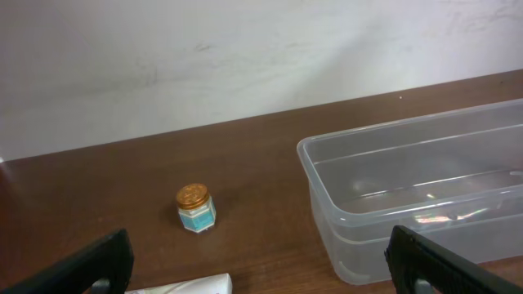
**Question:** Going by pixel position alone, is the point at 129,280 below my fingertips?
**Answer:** Yes.

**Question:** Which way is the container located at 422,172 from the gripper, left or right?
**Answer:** right

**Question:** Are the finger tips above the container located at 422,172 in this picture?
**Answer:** No.

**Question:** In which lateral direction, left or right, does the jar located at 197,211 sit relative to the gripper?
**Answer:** left

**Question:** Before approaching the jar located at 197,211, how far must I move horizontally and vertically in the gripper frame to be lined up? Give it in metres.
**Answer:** left: 0.077; down: 0.136

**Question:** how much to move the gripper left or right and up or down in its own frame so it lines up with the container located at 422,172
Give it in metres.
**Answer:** right: 0.206; down: 0.107

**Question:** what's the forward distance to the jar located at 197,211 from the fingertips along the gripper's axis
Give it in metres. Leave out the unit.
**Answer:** 0.179

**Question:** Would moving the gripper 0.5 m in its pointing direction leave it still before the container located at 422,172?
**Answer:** No.

